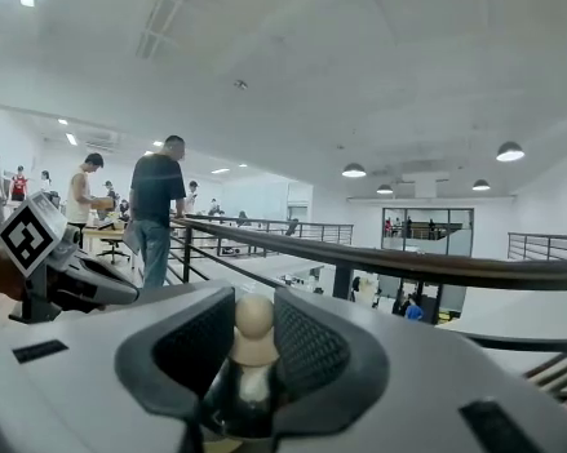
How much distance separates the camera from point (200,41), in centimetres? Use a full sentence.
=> Point (200,41) sits 181.7 centimetres from the camera.
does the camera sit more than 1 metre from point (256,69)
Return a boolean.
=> True
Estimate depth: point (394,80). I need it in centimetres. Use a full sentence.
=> Looking through the camera, point (394,80) is about 244.6 centimetres away.
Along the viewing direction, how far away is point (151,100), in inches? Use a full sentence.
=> Relative to the camera, point (151,100) sits at a depth of 87.3 inches.
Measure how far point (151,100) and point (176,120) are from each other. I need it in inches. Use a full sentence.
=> The estimated distance from point (176,120) to point (151,100) is 21.1 inches.
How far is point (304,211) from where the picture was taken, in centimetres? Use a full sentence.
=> In camera coordinates, point (304,211) has a depth of 574.8 centimetres.
